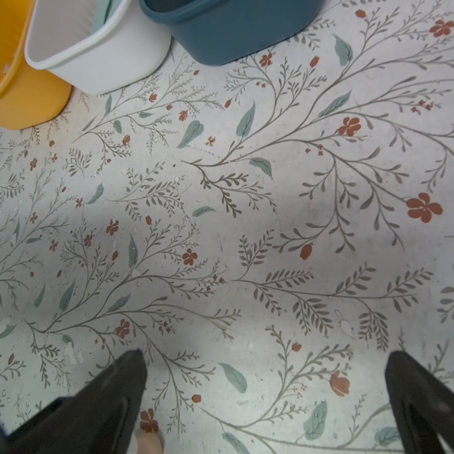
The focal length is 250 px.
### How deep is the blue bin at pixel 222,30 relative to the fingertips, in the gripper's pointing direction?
~19.6 cm.

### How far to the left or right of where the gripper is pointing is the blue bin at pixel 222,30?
Left by 3.9 cm.

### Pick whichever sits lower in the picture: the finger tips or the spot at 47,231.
The finger tips.

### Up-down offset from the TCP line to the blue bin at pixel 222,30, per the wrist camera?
Up by 12.7 cm.

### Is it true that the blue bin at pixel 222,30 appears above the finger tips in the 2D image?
Yes.

